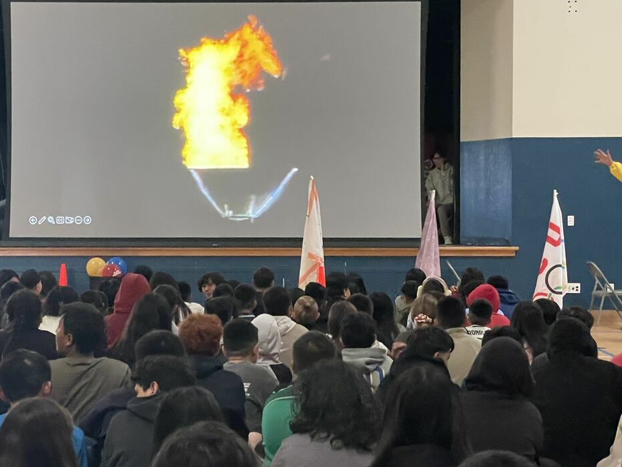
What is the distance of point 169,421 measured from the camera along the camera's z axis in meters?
2.84

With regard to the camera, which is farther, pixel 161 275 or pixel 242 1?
pixel 242 1

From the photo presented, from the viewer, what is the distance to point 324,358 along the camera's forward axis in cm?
394

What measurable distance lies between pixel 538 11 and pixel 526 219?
2174mm

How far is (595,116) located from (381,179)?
2319 mm

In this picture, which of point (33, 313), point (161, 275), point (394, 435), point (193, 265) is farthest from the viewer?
point (193, 265)

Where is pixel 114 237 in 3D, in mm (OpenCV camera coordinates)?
(-2109, 43, 11886)

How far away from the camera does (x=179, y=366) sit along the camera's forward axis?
3457 millimetres

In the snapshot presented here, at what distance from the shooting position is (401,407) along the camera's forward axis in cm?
263

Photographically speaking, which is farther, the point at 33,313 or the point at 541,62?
the point at 541,62

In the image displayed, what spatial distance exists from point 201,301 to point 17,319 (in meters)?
6.54

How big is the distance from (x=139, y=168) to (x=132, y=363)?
724 cm

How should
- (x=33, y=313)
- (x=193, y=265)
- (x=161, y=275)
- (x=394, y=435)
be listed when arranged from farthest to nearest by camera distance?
(x=193, y=265) > (x=161, y=275) > (x=33, y=313) > (x=394, y=435)

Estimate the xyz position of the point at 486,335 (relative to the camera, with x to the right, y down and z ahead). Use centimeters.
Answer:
(80, 46, 507)

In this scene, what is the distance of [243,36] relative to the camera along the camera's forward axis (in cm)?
1201

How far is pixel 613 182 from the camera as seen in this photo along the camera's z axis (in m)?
11.9

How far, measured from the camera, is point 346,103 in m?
12.0

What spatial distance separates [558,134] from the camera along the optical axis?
11805mm

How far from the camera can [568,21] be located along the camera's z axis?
11776 mm

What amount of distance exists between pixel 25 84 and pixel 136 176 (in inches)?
60.7

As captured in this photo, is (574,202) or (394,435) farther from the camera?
(574,202)

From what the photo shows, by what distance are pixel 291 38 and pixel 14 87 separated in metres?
3.01

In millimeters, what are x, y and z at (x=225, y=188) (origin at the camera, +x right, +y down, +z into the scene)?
(-914, -481, 11965)
